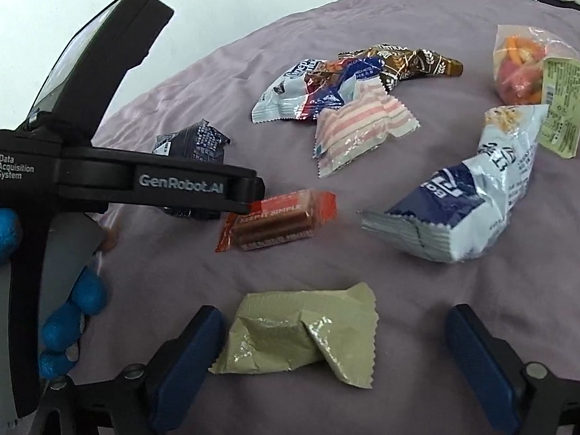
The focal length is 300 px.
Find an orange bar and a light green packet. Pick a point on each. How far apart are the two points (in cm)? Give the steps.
Orange bar: at (278, 224), depth: about 14.0 cm
Light green packet: at (565, 106), depth: about 13.7 cm
Difference across the image: about 18.5 cm
Depth difference = 14.0 - 13.7 = 0.3 cm
Distance = sqrt(difference across the image^2 + depth difference^2) = sqrt(18.5^2 + 0.3^2) = 18.5 cm
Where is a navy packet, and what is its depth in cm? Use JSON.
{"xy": [191, 141], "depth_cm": 17.0}
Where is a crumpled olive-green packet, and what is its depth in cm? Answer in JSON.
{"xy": [300, 338], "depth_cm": 9.3}
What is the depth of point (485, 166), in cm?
12.0
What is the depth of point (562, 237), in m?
0.116
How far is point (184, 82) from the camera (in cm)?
34.5
